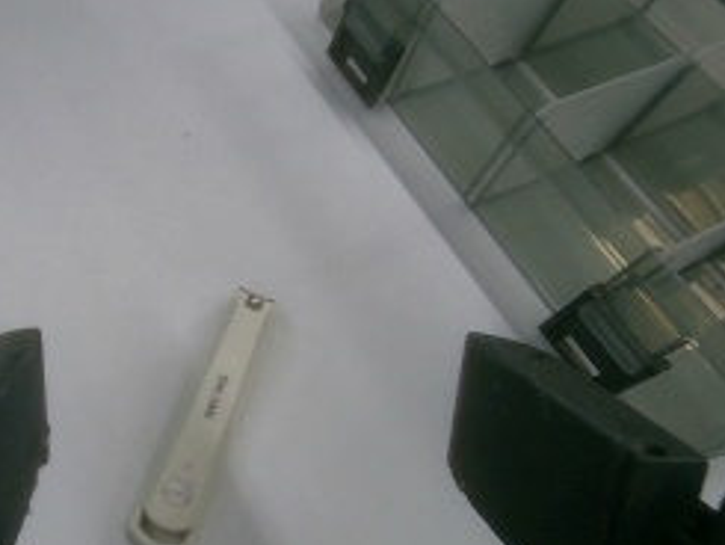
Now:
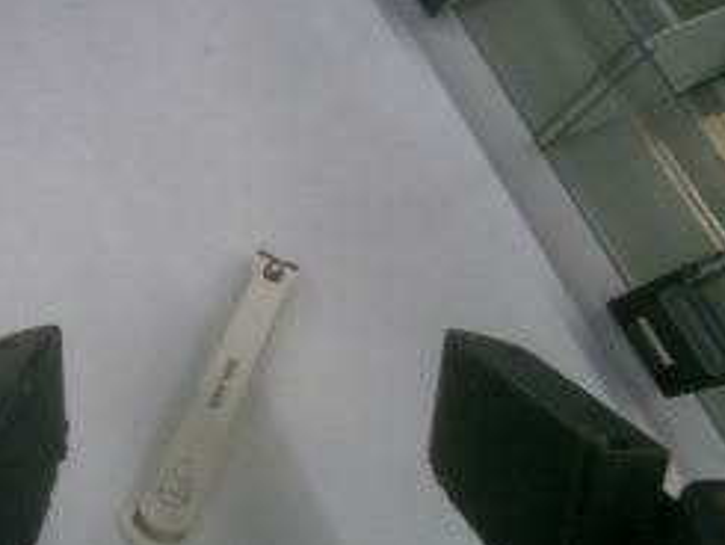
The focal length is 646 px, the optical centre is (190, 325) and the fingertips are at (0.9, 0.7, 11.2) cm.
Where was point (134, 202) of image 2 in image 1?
[128, 254]
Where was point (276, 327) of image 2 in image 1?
[259, 349]
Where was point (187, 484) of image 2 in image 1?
[189, 485]
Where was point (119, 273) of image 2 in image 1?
[118, 313]
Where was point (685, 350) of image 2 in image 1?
[605, 356]
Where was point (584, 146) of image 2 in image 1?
[505, 204]
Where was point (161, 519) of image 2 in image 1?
[166, 519]
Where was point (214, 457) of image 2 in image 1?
[212, 461]
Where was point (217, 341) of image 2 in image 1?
[208, 363]
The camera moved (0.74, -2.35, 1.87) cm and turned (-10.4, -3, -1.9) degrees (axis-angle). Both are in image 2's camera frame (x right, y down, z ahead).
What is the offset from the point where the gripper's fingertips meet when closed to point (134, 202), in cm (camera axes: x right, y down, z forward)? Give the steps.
Same point in image 1: (128, 254)
Lens distortion: small
Without the rotation = (128, 254) rotated by (10.4, 3, 1.9) degrees = (165, 130)
Parallax in y = 130 - 202 = -72 px
Pixels from centre = 130 - 325 = -195 px
Depth = (focal length × move down - pixels from centre × move ahead) / parallax = (646 × (-2.35) - (-195) × 1.87) / (-72) = (-1518.1 - (-364.65)) / (-72) = -1153.45 / (-72) = 16.0 cm
Right of the camera = (x - centre x) × depth / focal length = (134 - 190) × 16.0 / 646 = -1.4 cm
Down from the camera = (y - centre y) × depth / focal length = (202 - 325) × 16.0 / 646 = -3.0 cm
From the fingertips = (right, down, depth) - fingertips = (-1.4, -3.0, 16.0) - (0.9, 0.7, 11.2) = (-2.3, -3.7, 4.8) cm
Between the fingers? no
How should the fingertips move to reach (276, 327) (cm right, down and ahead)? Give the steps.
Same point in image 1: (259, 349)
Lens distortion: small
Without the rotation = (259, 349) rotated by (10.4, 3, 1.9) degrees = (295, 234)
Parallax in y = 234 - 327 = -93 px
Pixels from centre = 234 - 325 = -91 px
Depth = (focal length × move down - pixels from centre × move ahead) / parallax = (646 × (-2.35) - (-91) × 1.87) / (-93) = (-1518.1 - (-170.17)) / (-93) = -1347.93 / (-93) = 14.5 cm
Right of the camera = (x - centre x) × depth / focal length = (276 - 190) × 14.5 / 646 = 1.9 cm
Down from the camera = (y - centre y) × depth / focal length = (327 - 325) × 14.5 / 646 = 0.0 cm
From the fingertips = (right, down, depth) - fingertips = (1.9, 0.0, 14.5) - (0.9, 0.7, 11.2) = (1.0, -0.7, 3.3) cm
Between the fingers? no
